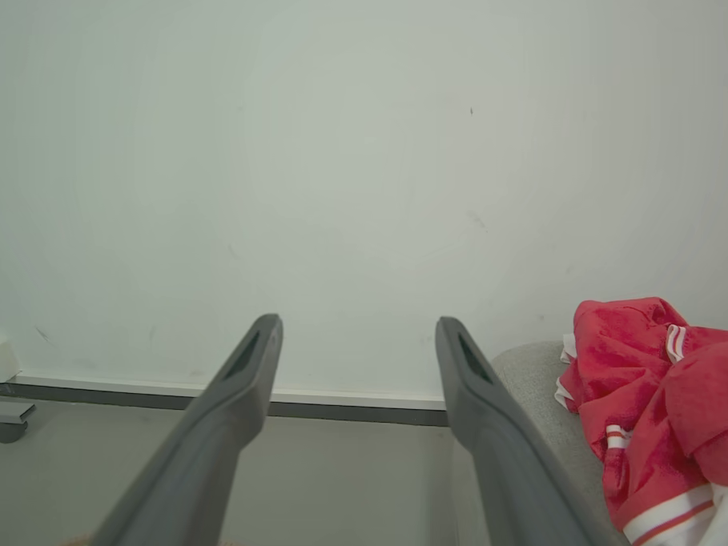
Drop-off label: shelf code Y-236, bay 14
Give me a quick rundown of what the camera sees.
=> A plain pale wall with a few scuffs fills most of the view, with a dark strip along its base above a grey floor. Two grey gripper fingers reach in from the bottom. On the right, a crumpled red garment with white stripes lies on a grey, rounded piece of furniture.
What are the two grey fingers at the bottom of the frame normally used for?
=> They close together to grip and hold objects.
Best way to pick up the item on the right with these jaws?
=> Pinch a fold and lift slowly
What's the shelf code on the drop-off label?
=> Y-236
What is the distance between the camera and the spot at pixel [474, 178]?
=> 0.615 meters.
